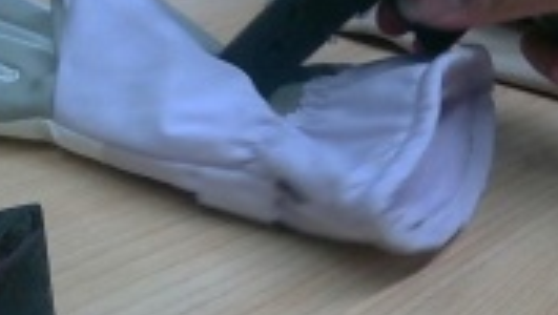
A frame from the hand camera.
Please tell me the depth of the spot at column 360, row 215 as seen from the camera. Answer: 19.8cm.
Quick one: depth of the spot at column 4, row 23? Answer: 28.8cm.
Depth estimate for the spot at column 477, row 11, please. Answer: 21.2cm.
